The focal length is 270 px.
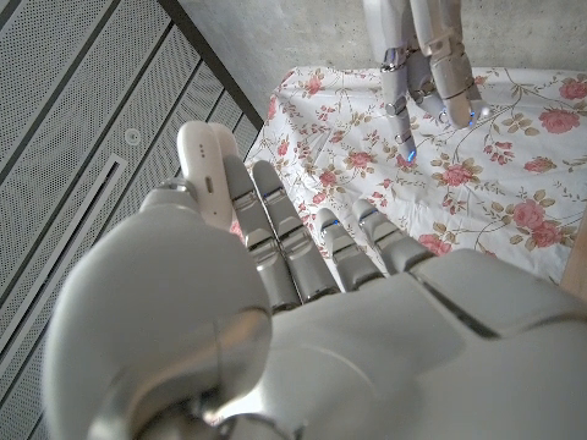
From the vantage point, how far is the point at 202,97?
1.512 metres

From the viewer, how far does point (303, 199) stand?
31.41 inches

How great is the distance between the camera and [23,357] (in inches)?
45.39

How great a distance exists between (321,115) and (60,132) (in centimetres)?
100.3

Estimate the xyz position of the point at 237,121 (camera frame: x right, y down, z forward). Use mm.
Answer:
(-360, -582, 1769)

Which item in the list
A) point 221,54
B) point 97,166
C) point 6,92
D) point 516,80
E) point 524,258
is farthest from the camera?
point 221,54

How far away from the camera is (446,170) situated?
0.680 meters

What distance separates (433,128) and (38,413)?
198.7 centimetres

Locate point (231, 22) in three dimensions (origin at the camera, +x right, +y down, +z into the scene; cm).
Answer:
(-27.7, -81.1, 123.5)

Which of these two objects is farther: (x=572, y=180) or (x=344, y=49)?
(x=344, y=49)

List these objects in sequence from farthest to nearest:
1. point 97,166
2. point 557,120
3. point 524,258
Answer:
1. point 97,166
2. point 557,120
3. point 524,258

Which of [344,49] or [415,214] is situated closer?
[415,214]

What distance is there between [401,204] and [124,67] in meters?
1.242

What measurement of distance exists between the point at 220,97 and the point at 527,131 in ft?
4.773

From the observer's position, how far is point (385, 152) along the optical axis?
77.1 cm

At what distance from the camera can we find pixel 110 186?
1247 mm

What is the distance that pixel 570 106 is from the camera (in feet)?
1.985

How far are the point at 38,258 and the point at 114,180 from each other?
1.352 feet

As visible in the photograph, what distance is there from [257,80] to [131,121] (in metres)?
0.676

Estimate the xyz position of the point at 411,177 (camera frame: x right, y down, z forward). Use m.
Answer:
(0.302, -0.098, 0.705)

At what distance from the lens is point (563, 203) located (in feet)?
1.808

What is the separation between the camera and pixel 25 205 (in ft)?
3.352

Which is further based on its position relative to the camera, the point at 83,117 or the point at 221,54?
the point at 221,54
